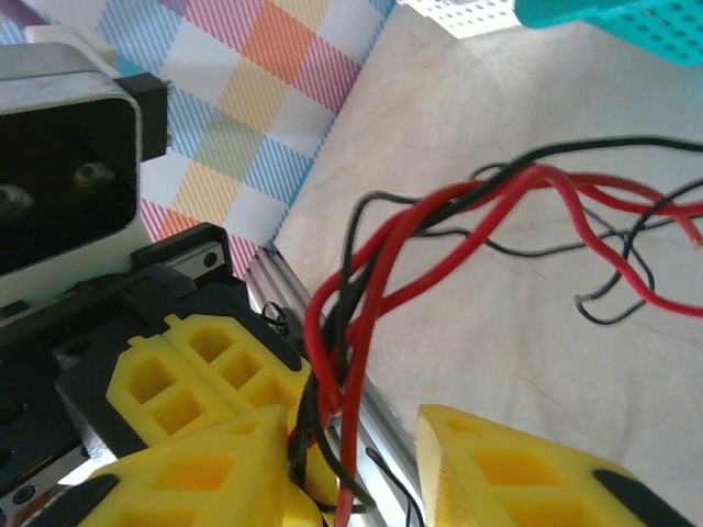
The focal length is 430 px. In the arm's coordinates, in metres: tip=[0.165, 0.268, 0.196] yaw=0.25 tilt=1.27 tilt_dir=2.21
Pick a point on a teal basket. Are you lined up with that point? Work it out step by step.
Teal basket: at (665, 27)
Where the gripper would land if lowered vertically: (353, 427)
Gap right in the image ≈ 0.089 m
Gap up in the image ≈ 0.189 m
Image right, in the arm's axes = (cos(yaw), sin(yaw)) = (cos(0.25), sin(0.25)) = (0.969, 0.247)
Image up, in the arm's axes = (-sin(yaw), cos(yaw)) = (-0.247, 0.969)
Move = gap right · image right + gap up · image up = 0.089 · (0.969, 0.247) + 0.189 · (-0.247, 0.969) = (0.040, 0.205) m
New position = tip + move = (0.165, 0.268) + (0.040, 0.205) = (0.205, 0.473) m
Distance to move = √(0.040² + 0.205²) = 0.209 m
Lined up (within 0.02 m)? 0.209 ≥ 0.02, so no
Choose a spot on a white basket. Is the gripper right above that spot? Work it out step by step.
White basket: at (465, 19)
Where the gripper would land if lowered vertically: (353, 427)
Gap right in the image ≈ -0.009 m, ignoring height (the point only appears right of the landing spot because of the viewpoint)
Gap up in the image ≈ 0.405 m
Image right, in the arm's axes = (cos(yaw), sin(yaw)) = (cos(0.25), sin(0.25)) = (0.969, 0.247)
Image up, in the arm's axes = (-sin(yaw), cos(yaw)) = (-0.247, 0.969)
Move = gap right · image right + gap up · image up = -0.009 · (0.969, 0.247) + 0.405 · (-0.247, 0.969) = (-0.109, 0.390) m
New position = tip + move = (0.165, 0.268) + (-0.109, 0.390) = (0.056, 0.658) m
Distance to move = √((-0.109)² + 0.390²) = 0.405 m
Lined up (within 0.02 m)? 0.405 ≥ 0.02, so no
